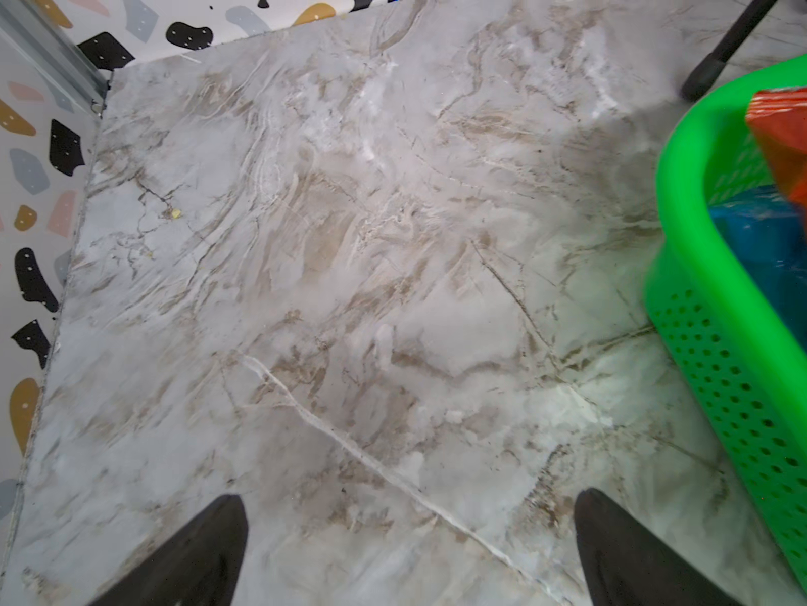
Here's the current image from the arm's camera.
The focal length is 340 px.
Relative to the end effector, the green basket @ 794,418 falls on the right.
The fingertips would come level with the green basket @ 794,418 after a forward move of 21 mm.
